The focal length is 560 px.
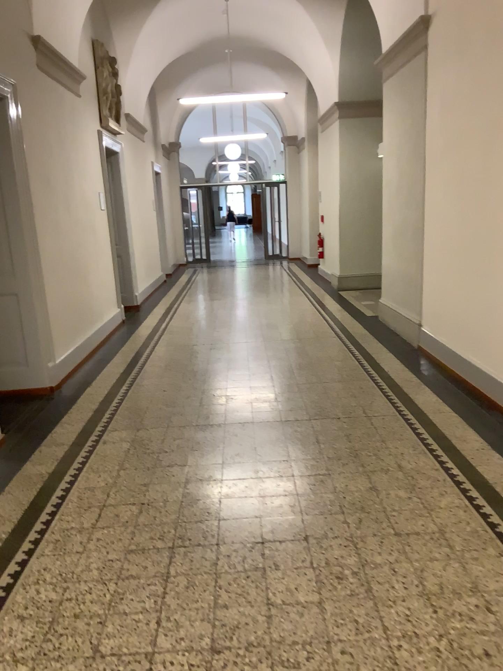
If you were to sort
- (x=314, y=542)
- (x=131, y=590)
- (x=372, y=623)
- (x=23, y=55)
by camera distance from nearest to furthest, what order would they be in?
1. (x=372, y=623)
2. (x=131, y=590)
3. (x=314, y=542)
4. (x=23, y=55)

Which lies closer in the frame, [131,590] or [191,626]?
[191,626]

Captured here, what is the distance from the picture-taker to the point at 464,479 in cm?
295

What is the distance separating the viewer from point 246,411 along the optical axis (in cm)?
410

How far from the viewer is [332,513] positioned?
2695mm

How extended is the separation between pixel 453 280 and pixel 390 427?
1531 millimetres

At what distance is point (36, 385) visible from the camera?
4703 mm

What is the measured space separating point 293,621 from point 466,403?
2491mm

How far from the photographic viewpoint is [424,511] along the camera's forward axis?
2.67 metres

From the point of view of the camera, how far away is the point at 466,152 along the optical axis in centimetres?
418

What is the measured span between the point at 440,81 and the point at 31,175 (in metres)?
3.35

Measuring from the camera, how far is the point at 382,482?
2.97 meters

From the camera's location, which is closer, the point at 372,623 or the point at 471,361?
the point at 372,623

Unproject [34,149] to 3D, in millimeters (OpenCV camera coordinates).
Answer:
(-1849, -1558, 4727)

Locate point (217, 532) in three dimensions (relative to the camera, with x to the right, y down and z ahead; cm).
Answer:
(-16, 92, 258)

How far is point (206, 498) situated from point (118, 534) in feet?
1.64

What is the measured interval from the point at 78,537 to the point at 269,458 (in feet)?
3.88

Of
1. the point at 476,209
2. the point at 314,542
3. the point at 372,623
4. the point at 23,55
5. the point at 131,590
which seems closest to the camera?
the point at 372,623

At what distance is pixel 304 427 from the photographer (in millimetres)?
3764

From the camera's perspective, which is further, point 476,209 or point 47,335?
point 47,335

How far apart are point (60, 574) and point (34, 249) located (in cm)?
291

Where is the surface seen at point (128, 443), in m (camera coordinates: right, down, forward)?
(-0.81, 0.71, 3.63)

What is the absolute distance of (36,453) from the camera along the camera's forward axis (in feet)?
11.6
